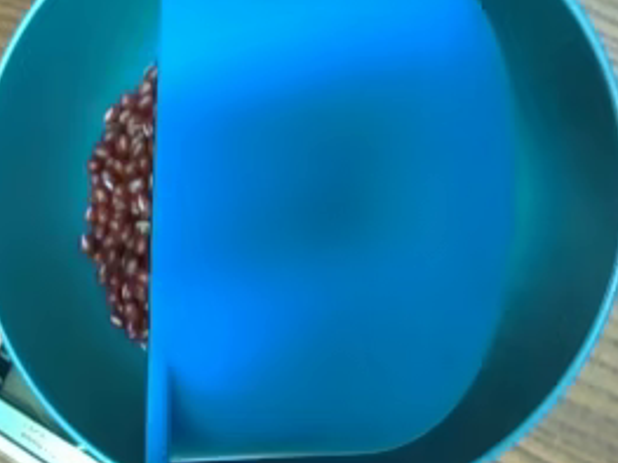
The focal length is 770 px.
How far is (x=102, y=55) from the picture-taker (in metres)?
0.231

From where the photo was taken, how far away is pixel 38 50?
207 mm

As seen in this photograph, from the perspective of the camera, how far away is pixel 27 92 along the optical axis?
21.0 cm

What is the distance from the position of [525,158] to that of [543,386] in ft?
0.219

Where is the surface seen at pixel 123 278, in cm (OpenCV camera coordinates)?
(-6.1, 1.5, 24.2)

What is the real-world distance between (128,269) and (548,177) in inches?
4.96

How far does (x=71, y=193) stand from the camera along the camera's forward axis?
237 mm

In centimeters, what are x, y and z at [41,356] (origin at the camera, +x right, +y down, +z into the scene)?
(-7.6, 3.5, 20.7)

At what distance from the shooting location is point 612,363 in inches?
11.43

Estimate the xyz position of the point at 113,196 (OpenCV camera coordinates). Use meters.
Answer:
(-0.064, -0.012, 0.244)

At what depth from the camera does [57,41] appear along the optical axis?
0.212 m

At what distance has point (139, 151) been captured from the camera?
0.807 ft

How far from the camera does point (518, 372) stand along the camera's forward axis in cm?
20.3

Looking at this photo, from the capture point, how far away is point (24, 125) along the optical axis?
0.214 meters
